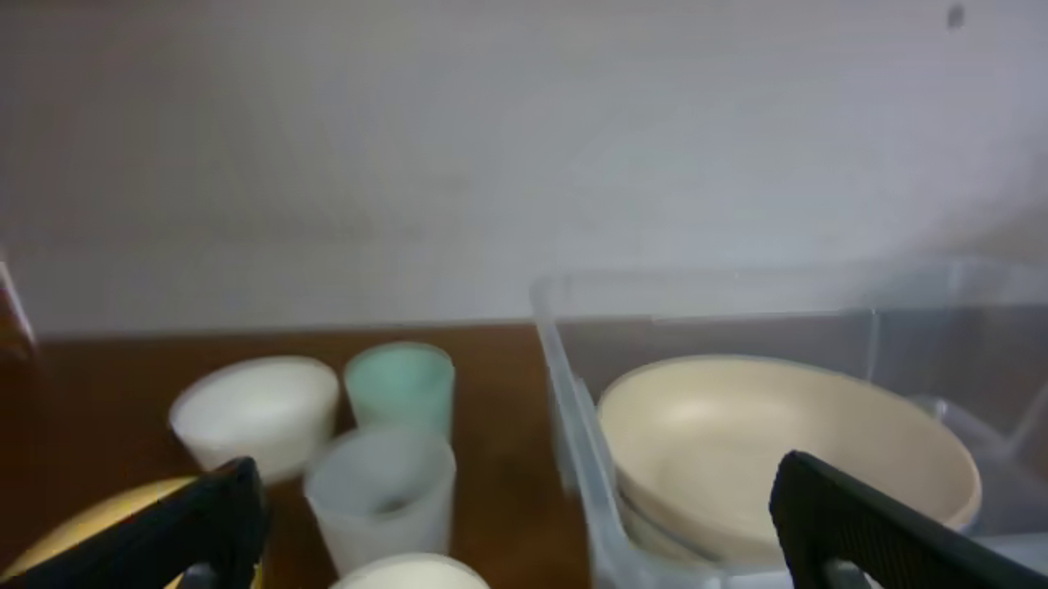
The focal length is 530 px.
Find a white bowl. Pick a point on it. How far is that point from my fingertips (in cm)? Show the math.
Where the fingertips would meet: at (521, 483), depth ~ 9.5 cm
White bowl: at (252, 411), depth ~ 45.6 cm
Ahead = object depth - fingertip depth = 45.6 - 9.5 = 36.1 cm
Right of the fingertips ~ -23.5 cm
Down from the fingertips ~ 6.6 cm
Total distance = sqrt(ahead**2 + right**2 + down**2) = sqrt(36.1**2 + (-23.5)**2 + 6.6**2) = 43.6 cm
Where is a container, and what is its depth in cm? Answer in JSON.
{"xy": [929, 328], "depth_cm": 44.3}
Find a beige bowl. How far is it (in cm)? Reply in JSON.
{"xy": [708, 416], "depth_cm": 40.3}
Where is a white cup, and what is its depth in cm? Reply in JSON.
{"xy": [380, 481], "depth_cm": 32.3}
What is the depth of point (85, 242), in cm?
60.8
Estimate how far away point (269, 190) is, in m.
0.596
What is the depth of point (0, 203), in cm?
59.0
